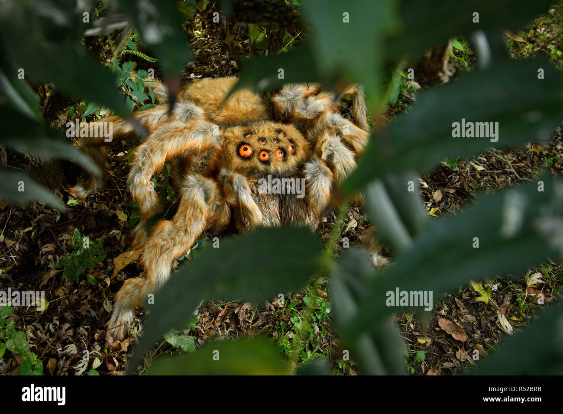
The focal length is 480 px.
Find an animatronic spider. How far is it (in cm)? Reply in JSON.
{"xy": [230, 167], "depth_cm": 124.1}
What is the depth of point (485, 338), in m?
1.243
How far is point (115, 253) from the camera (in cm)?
126.2
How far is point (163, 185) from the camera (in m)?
1.360
